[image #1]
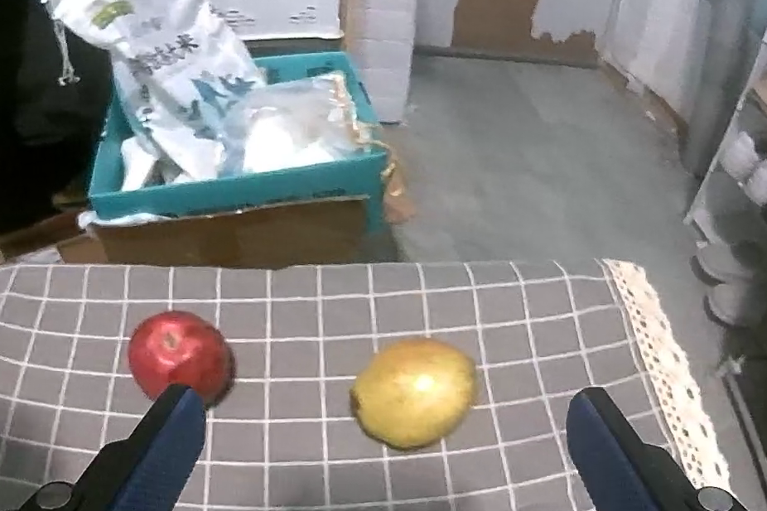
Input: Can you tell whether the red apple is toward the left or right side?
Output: left
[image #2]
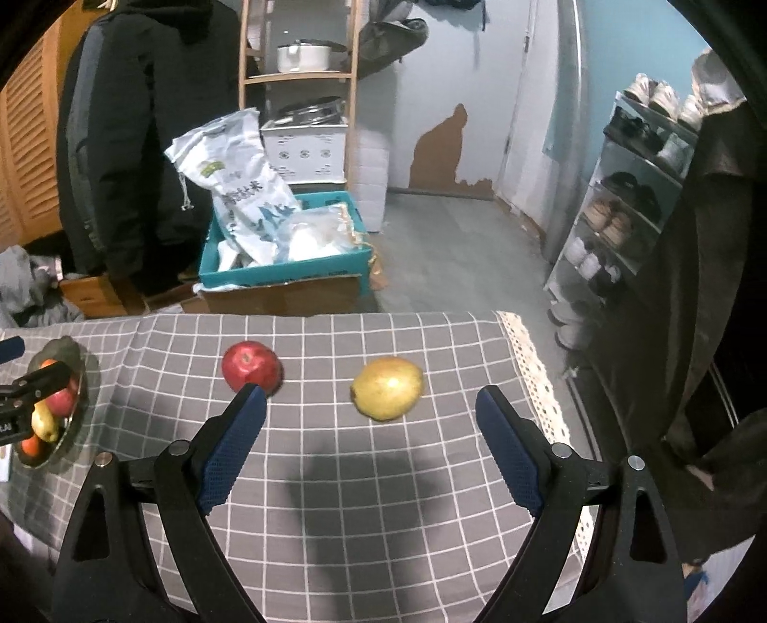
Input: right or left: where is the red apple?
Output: left
